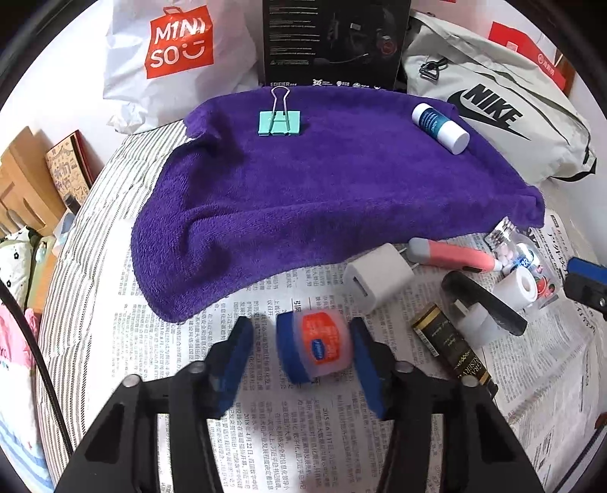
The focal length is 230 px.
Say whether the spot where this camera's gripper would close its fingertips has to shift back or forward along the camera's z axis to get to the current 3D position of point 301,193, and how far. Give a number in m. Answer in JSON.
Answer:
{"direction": "forward", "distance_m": 0.037}

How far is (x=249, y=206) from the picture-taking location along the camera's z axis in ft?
0.49

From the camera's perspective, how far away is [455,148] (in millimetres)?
204

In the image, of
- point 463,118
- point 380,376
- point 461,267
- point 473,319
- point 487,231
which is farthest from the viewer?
point 463,118

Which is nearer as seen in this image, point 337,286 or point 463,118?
point 337,286

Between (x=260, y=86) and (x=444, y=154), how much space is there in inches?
11.08

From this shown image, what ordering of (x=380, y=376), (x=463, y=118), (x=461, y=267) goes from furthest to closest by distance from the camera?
(x=463, y=118), (x=461, y=267), (x=380, y=376)

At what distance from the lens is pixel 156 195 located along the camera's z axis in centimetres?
12.1

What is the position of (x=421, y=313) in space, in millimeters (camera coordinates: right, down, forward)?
(71, 29, 121)

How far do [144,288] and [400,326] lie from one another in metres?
0.14

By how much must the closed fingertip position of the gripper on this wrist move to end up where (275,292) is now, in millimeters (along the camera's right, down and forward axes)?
(-14, -18, 4)

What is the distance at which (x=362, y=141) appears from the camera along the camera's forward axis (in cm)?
20.9

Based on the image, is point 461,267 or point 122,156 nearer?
point 461,267

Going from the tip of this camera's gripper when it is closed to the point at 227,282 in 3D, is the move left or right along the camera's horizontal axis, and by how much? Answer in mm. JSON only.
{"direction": "left", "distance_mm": 42}

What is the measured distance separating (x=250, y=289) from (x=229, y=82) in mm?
287

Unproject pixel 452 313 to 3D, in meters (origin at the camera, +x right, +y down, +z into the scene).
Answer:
(0.098, 0.032, 0.125)

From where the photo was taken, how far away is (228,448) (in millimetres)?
88

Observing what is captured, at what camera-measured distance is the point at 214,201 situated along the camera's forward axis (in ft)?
0.44

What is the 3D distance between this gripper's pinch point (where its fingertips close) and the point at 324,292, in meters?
0.02

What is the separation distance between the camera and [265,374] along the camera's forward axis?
0.11m

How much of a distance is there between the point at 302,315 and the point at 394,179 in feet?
0.47

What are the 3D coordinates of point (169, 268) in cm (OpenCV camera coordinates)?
(-6.5, 0.3, 10.3)

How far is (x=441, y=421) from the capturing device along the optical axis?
91 mm

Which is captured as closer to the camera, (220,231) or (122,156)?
(220,231)

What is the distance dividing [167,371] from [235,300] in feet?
0.20

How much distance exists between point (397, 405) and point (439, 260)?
10.8 centimetres

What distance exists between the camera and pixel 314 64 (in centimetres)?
25.0
